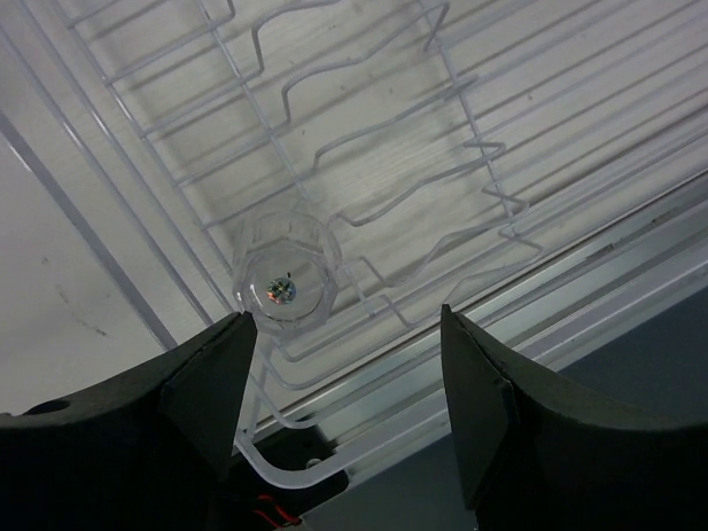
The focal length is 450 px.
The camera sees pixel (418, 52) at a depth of 27.0 centimetres.
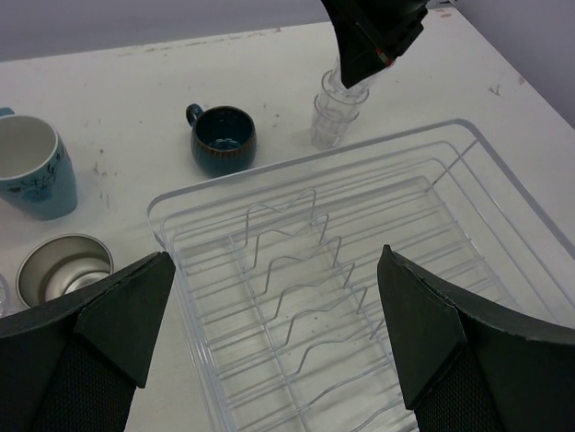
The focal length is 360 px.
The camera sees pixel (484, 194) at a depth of 54.0 centimetres.
